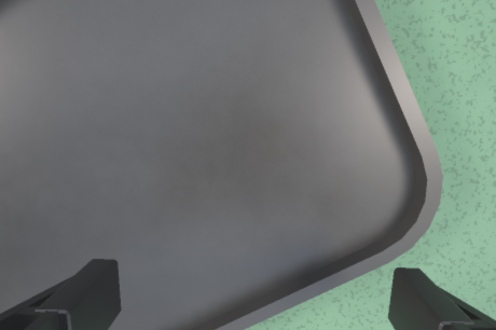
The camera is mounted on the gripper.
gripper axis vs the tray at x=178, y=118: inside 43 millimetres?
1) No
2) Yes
1) No
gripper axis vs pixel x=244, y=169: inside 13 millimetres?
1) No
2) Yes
1) No
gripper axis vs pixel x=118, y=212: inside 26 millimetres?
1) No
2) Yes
1) No
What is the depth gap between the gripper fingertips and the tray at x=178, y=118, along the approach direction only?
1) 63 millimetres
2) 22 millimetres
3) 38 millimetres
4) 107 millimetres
3) 38 millimetres
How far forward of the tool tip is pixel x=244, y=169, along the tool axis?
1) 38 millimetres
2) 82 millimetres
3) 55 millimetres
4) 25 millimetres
1) 38 millimetres
